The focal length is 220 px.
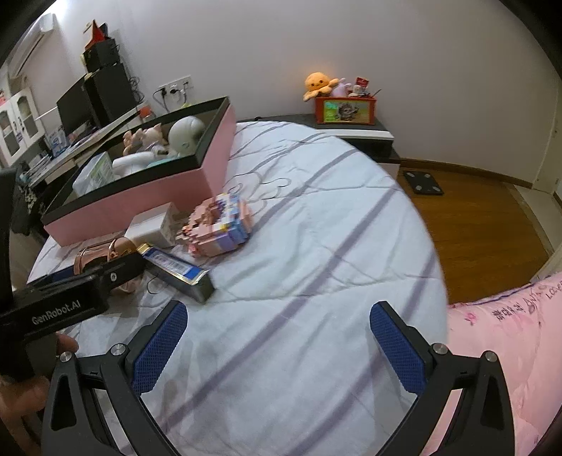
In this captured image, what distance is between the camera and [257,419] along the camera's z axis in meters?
0.079

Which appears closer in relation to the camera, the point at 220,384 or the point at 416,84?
the point at 220,384

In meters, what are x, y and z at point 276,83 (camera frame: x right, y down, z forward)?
(-0.024, -0.864, 1.106)

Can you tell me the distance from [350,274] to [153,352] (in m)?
0.119

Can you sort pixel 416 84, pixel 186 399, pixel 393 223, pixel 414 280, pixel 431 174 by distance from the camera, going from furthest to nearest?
pixel 431 174 > pixel 416 84 > pixel 393 223 > pixel 414 280 > pixel 186 399

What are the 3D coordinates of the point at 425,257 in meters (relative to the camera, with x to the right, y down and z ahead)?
(0.107, 0.020, 0.136)

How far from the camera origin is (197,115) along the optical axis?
12.90 inches

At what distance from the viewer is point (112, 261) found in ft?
0.374

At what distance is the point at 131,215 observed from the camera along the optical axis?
0.185 meters

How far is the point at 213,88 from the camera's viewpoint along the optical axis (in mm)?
1117

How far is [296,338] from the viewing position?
10.9 centimetres

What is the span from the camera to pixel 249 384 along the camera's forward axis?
0.093 meters

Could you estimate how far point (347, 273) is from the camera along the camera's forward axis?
0.135 metres

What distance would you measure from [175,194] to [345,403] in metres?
0.198

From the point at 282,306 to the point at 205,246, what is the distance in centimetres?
6.9

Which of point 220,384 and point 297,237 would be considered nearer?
point 220,384

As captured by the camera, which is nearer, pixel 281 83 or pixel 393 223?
pixel 393 223

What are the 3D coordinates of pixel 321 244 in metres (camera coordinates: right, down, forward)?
(0.028, 0.012, 0.153)

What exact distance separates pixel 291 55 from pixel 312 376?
1.384 meters

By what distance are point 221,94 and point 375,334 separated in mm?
1441

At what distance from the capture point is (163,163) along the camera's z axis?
157mm

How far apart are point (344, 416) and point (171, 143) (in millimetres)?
280

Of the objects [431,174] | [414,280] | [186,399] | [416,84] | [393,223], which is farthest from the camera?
[431,174]
